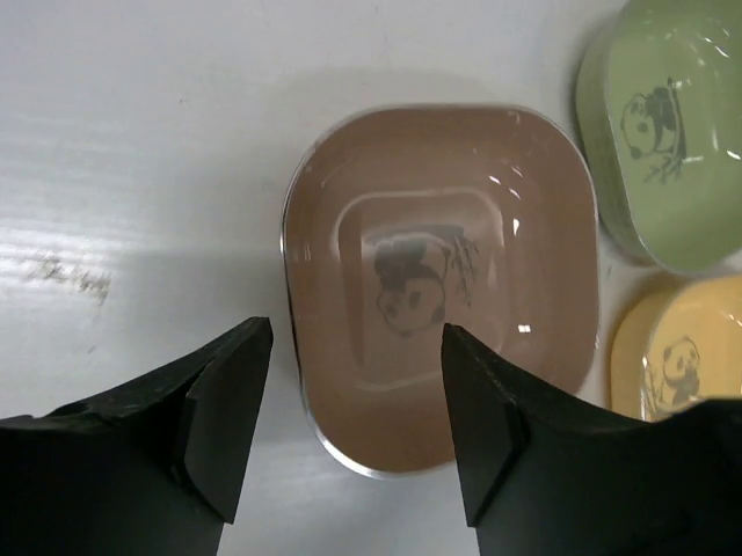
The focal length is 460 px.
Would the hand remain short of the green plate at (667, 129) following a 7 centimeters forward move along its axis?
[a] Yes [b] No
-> [a] Yes
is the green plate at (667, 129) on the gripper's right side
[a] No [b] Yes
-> [b] Yes
